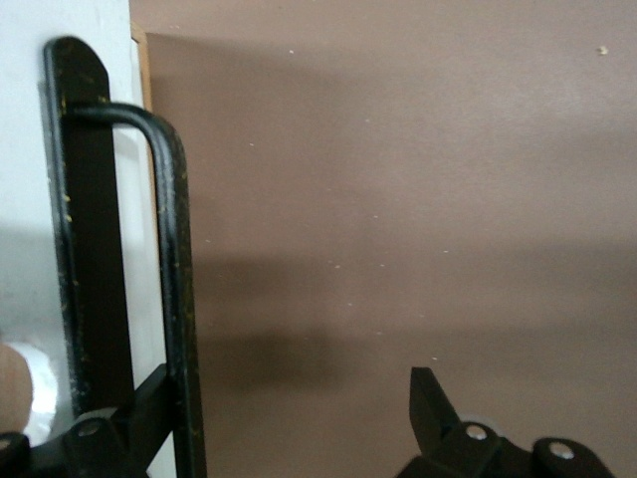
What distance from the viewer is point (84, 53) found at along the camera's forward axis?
140 mm

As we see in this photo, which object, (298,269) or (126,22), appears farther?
(298,269)

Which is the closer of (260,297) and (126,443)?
(126,443)

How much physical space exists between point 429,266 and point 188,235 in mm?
191

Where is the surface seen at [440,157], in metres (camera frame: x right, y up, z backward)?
(0.082, 0.059, -0.266)

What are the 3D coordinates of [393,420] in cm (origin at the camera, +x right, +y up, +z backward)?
(5.5, -13.4, -29.1)

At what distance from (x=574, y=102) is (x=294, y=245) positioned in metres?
0.214

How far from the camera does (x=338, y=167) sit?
0.893 feet

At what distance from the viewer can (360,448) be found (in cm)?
29.5

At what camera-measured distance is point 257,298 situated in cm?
28.8

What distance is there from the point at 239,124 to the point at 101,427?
0.215 meters

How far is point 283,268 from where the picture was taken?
284 millimetres

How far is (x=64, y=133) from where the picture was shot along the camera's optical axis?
0.131m

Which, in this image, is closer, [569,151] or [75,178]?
[75,178]

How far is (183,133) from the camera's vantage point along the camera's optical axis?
0.278m

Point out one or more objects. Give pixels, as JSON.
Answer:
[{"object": "black wire loop handle", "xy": [169, 289]}]

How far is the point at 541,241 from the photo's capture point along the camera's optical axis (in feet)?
0.877

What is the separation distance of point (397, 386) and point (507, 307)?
9.8 cm
